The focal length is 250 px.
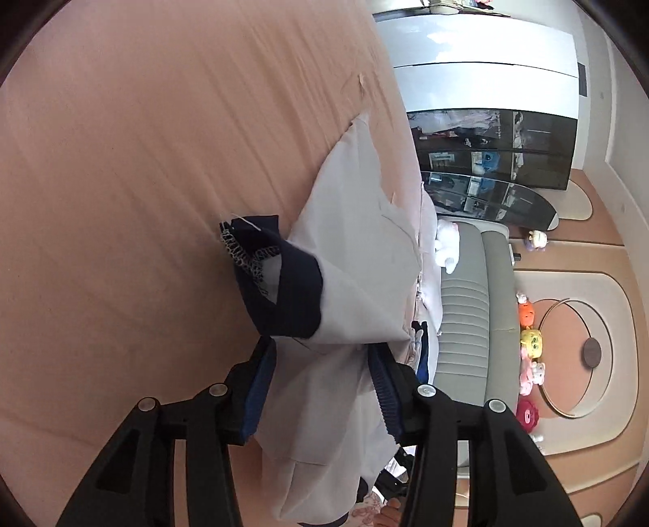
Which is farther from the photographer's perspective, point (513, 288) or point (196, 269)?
point (513, 288)

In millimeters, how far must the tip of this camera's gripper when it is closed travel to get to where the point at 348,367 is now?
21

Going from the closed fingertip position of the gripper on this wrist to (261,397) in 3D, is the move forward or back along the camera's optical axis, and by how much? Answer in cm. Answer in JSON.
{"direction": "back", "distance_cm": 4.5}

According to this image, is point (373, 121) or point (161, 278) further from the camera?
point (373, 121)

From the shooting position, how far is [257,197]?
133 millimetres

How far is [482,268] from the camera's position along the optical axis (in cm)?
119.3

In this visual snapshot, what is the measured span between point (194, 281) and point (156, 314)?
0.077 ft

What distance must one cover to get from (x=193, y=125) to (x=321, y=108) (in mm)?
149

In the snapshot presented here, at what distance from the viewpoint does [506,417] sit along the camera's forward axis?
0.053 meters

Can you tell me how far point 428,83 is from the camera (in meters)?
1.165

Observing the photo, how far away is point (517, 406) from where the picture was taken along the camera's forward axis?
85.5cm

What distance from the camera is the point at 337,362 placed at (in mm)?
117

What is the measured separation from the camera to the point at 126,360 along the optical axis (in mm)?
68

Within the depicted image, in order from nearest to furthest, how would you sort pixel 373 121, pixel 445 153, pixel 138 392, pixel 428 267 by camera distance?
pixel 138 392, pixel 373 121, pixel 428 267, pixel 445 153

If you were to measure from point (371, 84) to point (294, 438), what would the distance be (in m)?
0.536

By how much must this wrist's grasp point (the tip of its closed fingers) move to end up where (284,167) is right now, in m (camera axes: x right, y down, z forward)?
(-0.024, -0.107, 0.023)

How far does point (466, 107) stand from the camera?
1201mm

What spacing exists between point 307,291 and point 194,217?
0.059m

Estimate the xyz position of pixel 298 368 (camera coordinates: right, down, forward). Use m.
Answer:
(-0.010, 0.045, 0.116)

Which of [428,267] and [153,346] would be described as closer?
[153,346]

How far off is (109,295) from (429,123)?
190.4 centimetres

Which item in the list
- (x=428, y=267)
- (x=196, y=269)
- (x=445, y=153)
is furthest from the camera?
(x=445, y=153)

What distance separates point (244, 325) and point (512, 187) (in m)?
2.261

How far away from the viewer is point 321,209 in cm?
18.9

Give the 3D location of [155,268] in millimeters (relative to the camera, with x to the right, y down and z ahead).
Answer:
(-64, -3, 82)

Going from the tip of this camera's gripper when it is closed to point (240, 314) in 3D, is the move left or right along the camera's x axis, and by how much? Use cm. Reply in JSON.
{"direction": "left", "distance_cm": 4.1}

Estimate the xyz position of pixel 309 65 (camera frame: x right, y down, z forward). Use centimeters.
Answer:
(-1.0, -20.1, 17.6)
